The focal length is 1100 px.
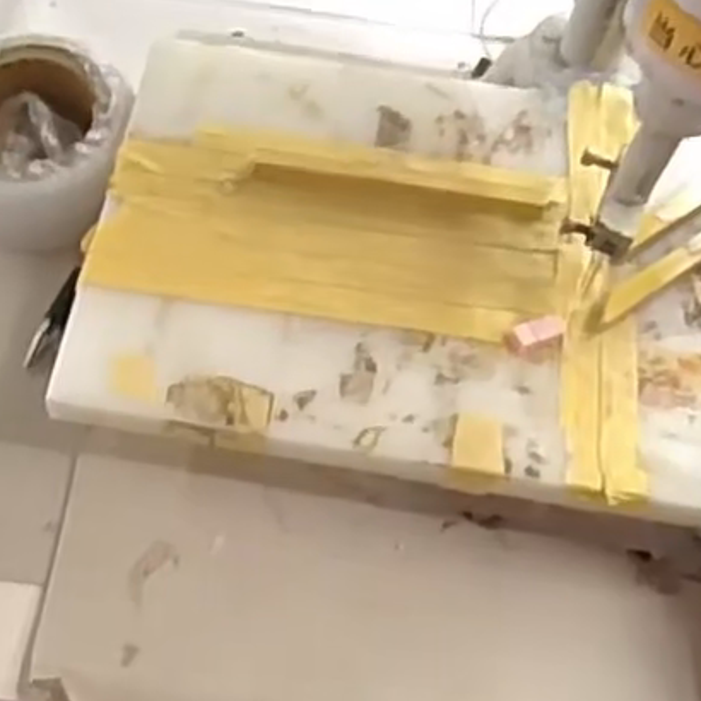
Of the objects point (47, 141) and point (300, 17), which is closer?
point (47, 141)

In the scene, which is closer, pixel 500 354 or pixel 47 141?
pixel 500 354

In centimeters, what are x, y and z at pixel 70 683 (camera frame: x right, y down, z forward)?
(-11.0, 12.8, 43.8)

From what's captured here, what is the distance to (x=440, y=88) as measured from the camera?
51.9 cm

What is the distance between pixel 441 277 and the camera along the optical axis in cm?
47.2

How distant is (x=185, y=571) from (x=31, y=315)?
0.141m

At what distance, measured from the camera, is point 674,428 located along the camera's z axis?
0.453 meters

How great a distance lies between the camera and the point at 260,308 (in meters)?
0.459

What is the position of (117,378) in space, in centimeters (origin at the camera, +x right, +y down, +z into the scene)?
(-9.4, 1.1, 43.7)

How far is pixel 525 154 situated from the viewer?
0.508m

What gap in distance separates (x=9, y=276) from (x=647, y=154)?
296 mm

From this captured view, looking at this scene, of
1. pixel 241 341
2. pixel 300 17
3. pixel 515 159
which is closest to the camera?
pixel 241 341

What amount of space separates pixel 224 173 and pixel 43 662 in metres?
0.215

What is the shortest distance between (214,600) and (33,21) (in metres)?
0.340

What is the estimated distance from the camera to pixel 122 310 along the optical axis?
451 mm

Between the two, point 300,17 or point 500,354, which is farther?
point 300,17

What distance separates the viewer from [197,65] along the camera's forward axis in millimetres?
506

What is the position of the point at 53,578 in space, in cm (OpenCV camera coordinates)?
(-12.3, 9.3, 46.0)

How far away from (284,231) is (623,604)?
21.0cm

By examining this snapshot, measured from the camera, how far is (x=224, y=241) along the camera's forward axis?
0.468 meters

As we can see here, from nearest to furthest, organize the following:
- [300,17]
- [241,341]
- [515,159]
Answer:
1. [241,341]
2. [515,159]
3. [300,17]

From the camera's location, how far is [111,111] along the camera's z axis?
20.20 inches

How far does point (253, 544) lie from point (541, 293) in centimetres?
16.2
